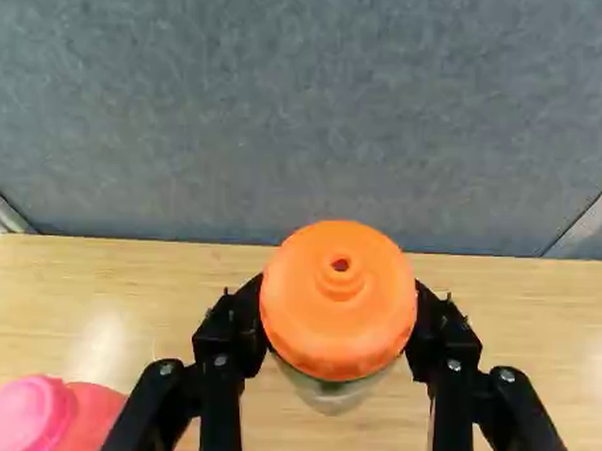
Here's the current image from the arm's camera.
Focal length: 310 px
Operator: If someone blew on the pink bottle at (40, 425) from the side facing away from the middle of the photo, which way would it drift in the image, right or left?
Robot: right
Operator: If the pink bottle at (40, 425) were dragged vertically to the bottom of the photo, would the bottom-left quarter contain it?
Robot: yes
